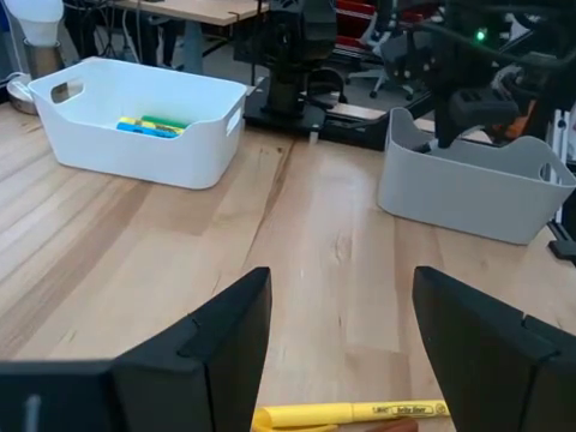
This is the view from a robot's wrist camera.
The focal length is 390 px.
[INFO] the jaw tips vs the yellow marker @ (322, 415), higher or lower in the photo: higher
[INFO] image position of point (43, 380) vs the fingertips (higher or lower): lower
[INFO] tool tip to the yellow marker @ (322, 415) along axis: 3.1 in
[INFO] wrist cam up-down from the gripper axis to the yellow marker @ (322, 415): down: 5.2 in
